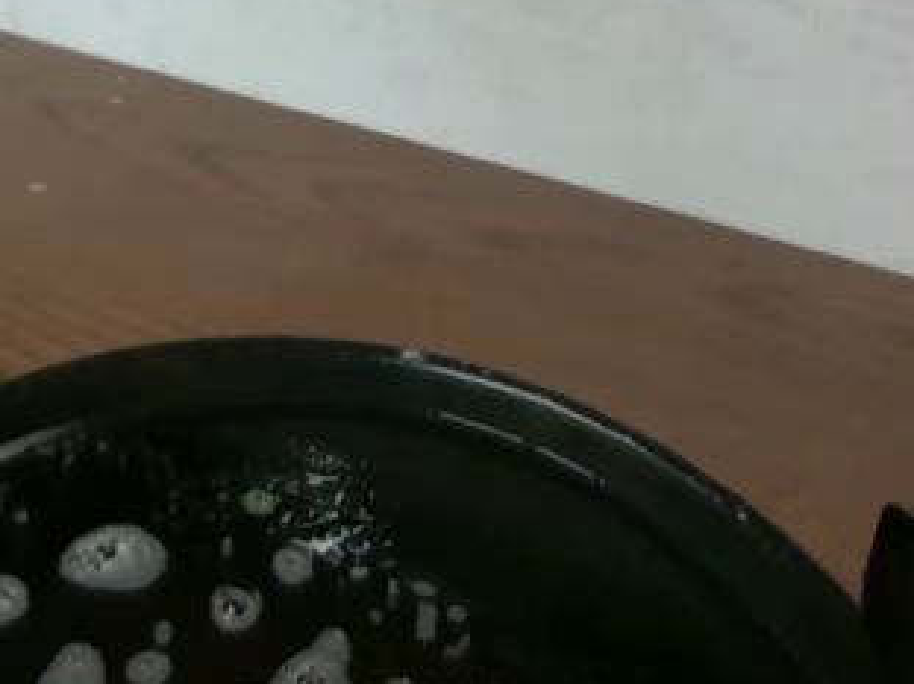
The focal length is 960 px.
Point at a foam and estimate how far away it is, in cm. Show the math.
Pixel: (113, 562)
Edges: (60, 559), (166, 559)
Size in pixels = 166 - 60 = 106 px
Real size ~ 3.3 cm
Depth = focal length * real size / size in pixels = 960 * 3.3 / 106 = 29.9 cm
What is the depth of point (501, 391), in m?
0.37
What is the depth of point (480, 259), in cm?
51.7
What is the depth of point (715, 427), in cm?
41.9
